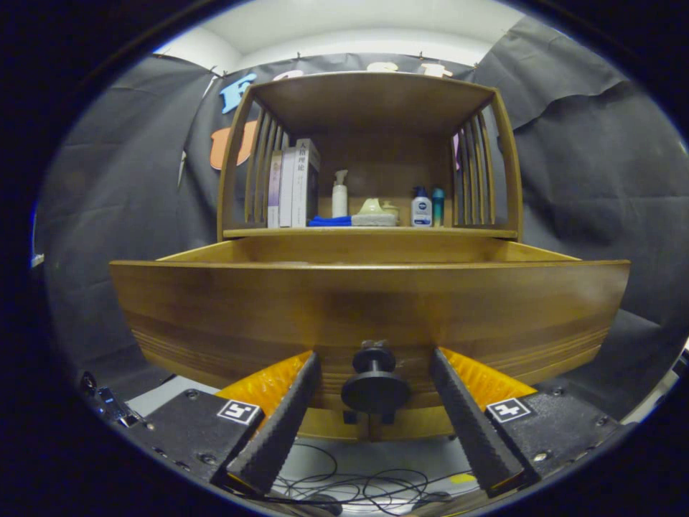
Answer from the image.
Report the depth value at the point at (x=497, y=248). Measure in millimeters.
Roughly 330mm from the viewpoint.

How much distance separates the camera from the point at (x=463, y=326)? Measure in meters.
Depth: 0.121m.

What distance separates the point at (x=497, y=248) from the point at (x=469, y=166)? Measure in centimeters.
It comes to 31.7cm.

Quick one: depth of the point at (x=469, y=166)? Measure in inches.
Roughly 19.5in.

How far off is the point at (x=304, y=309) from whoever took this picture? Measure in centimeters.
It's roughly 12.7cm from the lens.

